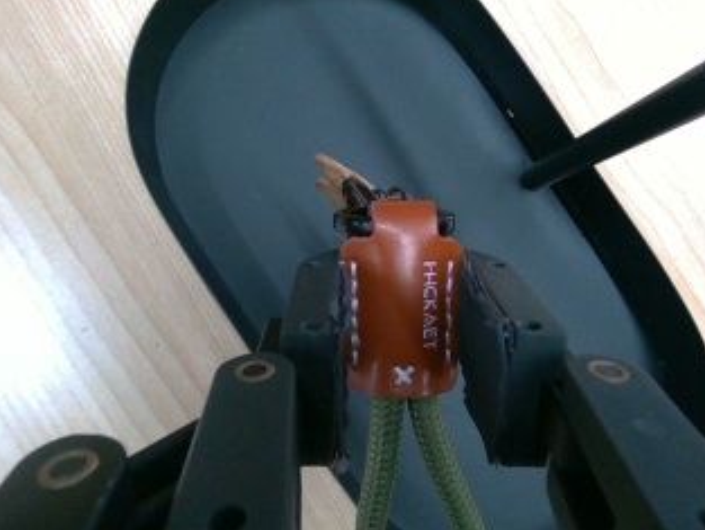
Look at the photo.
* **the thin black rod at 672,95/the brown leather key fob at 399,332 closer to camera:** the brown leather key fob
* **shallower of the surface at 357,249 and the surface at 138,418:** the surface at 357,249
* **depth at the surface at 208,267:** 21cm
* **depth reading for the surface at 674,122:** 13cm
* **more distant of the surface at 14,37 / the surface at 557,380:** the surface at 14,37
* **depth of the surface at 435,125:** 22cm
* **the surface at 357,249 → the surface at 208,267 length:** 15cm
